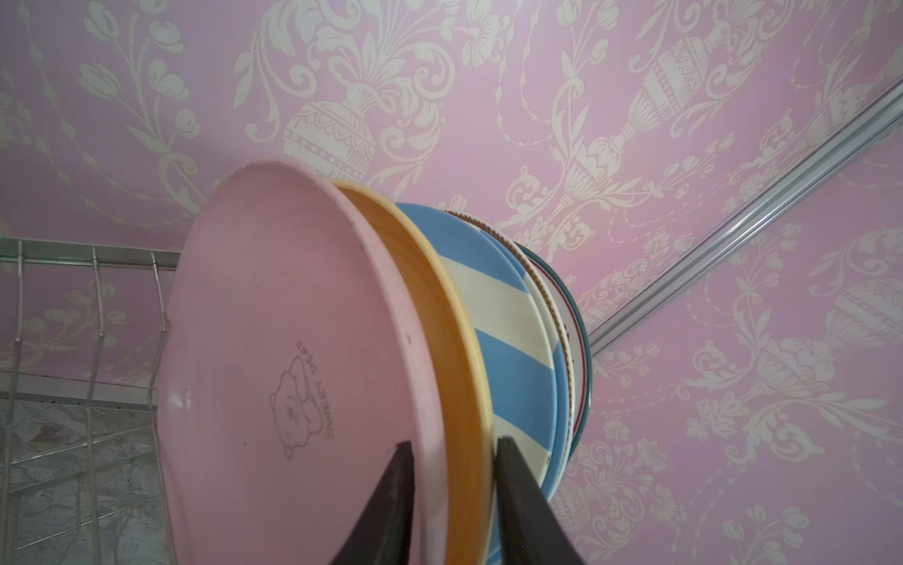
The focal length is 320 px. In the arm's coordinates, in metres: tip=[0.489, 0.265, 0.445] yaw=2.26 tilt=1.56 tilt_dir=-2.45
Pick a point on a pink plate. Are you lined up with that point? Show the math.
Pink plate: at (294, 317)
Where the gripper would land if it went straight down: (450, 456)
Error right in the picture ≈ -0.060 m
Error up in the picture ≈ 0.052 m
Picture right, in the arm's axes = (cos(yaw), sin(yaw)) = (cos(2.26), sin(2.26)) = (-0.636, 0.772)
Picture up, in the arm's axes = (-sin(yaw), cos(yaw)) = (-0.772, -0.636)
Move = error right * picture right + error up * picture up = -0.060 * (-0.636, 0.772) + 0.052 * (-0.772, -0.636) = (-0.002, -0.079) m
New position = tip + move = (0.489, 0.265) + (-0.002, -0.079) = (0.487, 0.186) m
Distance to move = sqrt((-0.002)^2 + (-0.079)^2) = 0.079 m
Lined up (within 0.02 m)? 0.079 >= 0.02, so no
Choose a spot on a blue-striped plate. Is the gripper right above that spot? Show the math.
Blue-striped plate: at (517, 381)
Where the gripper would land if it went straight down: (450, 456)
Error right in the picture ≈ 0.047 m
Error up in the picture ≈ 0.062 m
Picture right, in the arm's axes = (cos(yaw), sin(yaw)) = (cos(2.26), sin(2.26)) = (-0.636, 0.772)
Picture up, in the arm's axes = (-sin(yaw), cos(yaw)) = (-0.772, -0.636)
Move = error right * picture right + error up * picture up = 0.047 * (-0.636, 0.772) + 0.062 * (-0.772, -0.636) = (-0.078, -0.003) m
New position = tip + move = (0.489, 0.265) + (-0.078, -0.003) = (0.411, 0.262) m
Distance to move = sqrt((-0.078)^2 + (-0.003)^2) = 0.078 m
Lined up (within 0.02 m)? 0.078 >= 0.02, so no
